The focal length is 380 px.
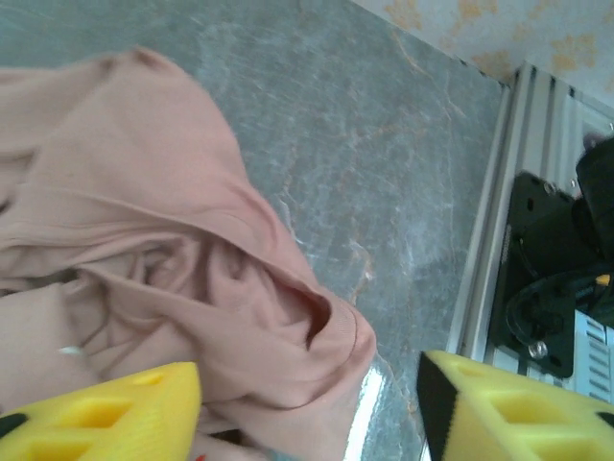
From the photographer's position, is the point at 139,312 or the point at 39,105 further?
the point at 39,105

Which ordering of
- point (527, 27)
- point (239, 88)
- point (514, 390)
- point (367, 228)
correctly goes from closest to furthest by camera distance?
point (514, 390), point (367, 228), point (239, 88), point (527, 27)

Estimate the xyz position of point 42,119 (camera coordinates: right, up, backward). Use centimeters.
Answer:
(-16.7, 7.2, -24.1)

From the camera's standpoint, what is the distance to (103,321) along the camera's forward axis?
202 mm

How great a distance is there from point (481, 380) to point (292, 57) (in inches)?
14.83

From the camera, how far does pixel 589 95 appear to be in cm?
50.7

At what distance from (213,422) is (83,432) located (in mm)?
149

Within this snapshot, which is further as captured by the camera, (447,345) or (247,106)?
(247,106)

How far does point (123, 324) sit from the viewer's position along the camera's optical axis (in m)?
0.20

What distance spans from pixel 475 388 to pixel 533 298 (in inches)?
11.25

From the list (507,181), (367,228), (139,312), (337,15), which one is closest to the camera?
(139,312)

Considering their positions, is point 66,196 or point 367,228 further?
point 367,228

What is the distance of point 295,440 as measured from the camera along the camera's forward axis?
0.18m

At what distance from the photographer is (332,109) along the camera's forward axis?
1.194 feet

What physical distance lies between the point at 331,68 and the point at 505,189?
0.705ft

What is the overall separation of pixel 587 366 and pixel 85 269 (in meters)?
0.38

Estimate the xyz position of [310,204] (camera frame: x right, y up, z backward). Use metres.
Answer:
(0.006, 0.022, -0.306)

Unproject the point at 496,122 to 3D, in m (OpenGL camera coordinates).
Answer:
(0.223, 0.125, -0.430)

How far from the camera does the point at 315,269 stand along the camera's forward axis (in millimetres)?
280

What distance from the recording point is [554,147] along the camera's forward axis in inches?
17.17

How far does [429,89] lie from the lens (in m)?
0.42

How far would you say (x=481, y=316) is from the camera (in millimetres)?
298

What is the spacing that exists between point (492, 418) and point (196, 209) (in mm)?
185
